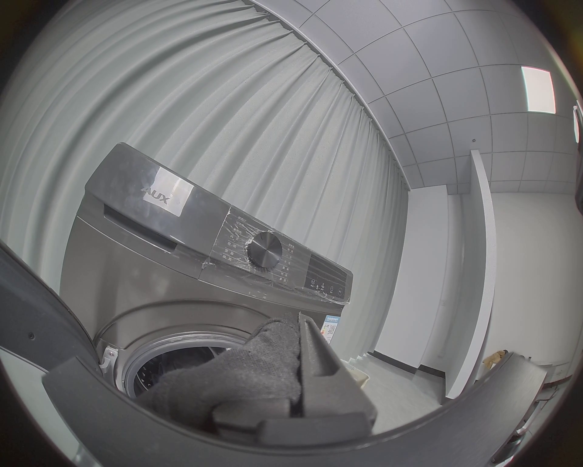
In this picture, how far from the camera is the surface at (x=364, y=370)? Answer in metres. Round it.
1.32 metres
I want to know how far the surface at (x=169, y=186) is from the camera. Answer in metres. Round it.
0.19 metres
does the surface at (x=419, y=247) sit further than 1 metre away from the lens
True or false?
True
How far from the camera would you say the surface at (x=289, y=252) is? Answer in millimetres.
299 millimetres
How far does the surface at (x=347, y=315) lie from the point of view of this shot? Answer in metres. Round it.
1.32 metres
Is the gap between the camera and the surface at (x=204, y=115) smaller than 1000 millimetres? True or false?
True
